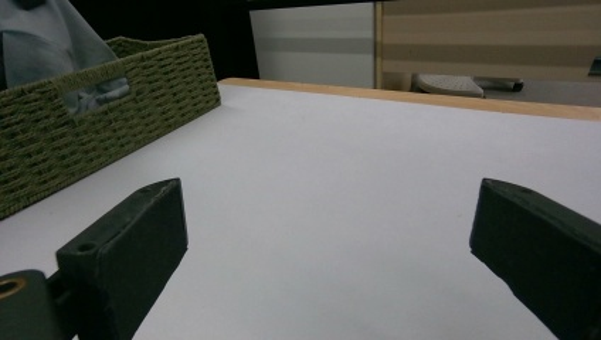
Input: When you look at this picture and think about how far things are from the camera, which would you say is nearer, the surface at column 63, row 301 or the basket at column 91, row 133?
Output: surface at column 63, row 301
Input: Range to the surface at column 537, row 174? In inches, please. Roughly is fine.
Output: 11
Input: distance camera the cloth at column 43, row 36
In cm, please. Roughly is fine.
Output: 36
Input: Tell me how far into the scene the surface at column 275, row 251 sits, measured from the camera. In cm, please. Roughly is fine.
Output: 25
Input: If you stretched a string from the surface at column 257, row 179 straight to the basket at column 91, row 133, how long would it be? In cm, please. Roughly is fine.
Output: 23
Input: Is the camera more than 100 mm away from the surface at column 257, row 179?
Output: yes
